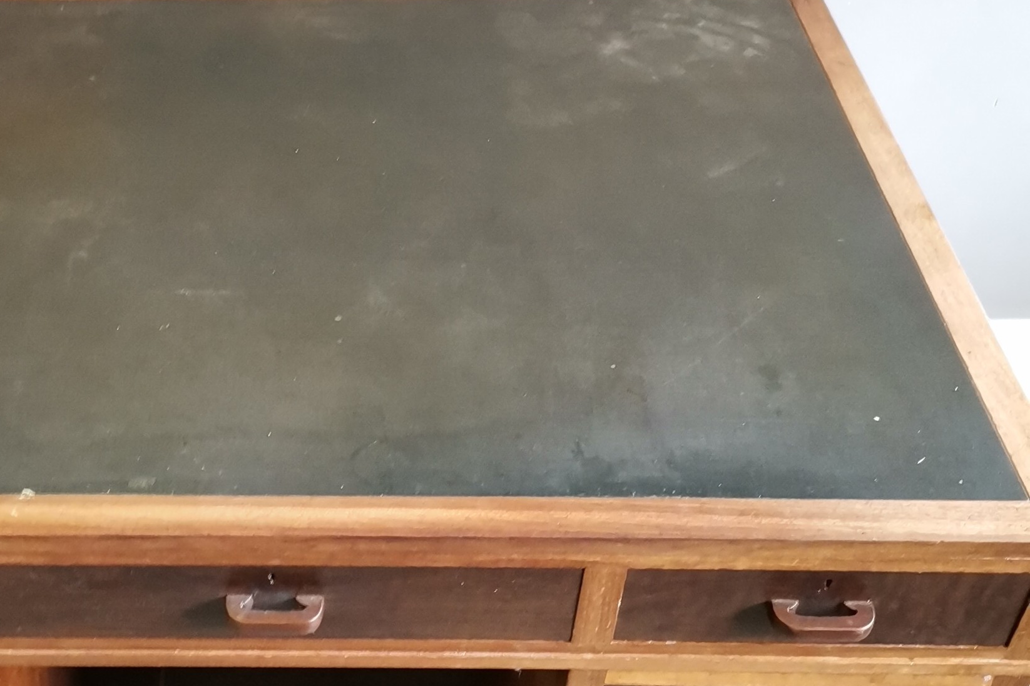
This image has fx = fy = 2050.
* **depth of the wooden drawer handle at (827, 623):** 1.76 metres
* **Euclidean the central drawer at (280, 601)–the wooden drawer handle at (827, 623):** 0.47 metres
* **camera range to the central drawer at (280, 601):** 1.80 metres
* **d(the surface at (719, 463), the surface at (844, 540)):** 0.12 metres
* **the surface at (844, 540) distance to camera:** 1.72 metres
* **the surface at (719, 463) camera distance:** 1.76 metres
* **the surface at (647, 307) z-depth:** 1.88 metres
